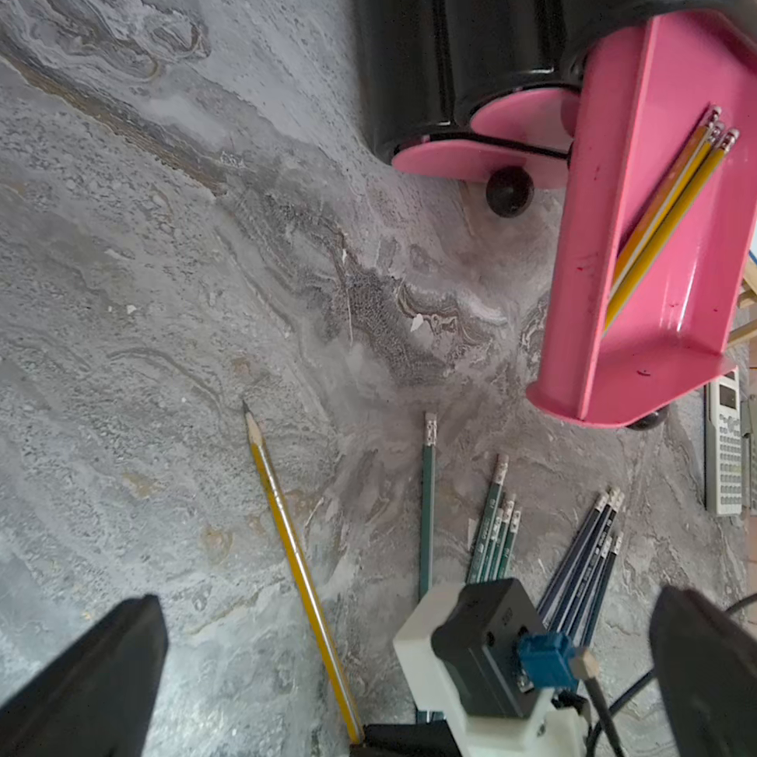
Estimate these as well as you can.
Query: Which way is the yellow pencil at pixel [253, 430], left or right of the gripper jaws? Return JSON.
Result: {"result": "left"}
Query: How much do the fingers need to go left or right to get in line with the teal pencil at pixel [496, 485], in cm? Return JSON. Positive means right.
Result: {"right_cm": 5.9}
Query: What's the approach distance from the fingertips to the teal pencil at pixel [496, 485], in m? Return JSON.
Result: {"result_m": 0.198}
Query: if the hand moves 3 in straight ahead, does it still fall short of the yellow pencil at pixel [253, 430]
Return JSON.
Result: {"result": true}
